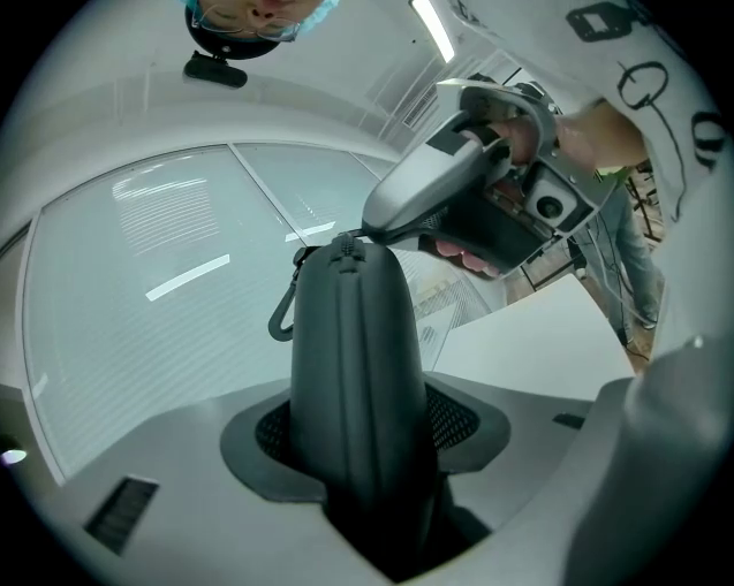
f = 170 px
Compare the depth of the surface at [272, 144] and the surface at [355, 145]. Which is farther? The surface at [355, 145]
Compare the depth of the surface at [228, 329] and the surface at [348, 222]. Which is farther? The surface at [348, 222]
Compare the depth of the surface at [466, 281] and the surface at [499, 373]. Which is farther? The surface at [466, 281]
how far away is the surface at [272, 144] from the surface at [348, 222]
(in m) Roughly is fine. 0.81 m
Distance between the surface at [466, 281] and the surface at [263, 370] please
(in m) Roughly is fine. 1.53 m
What's the camera depth reading for the surface at [263, 370], in m? Roughly is fine. 0.38 m
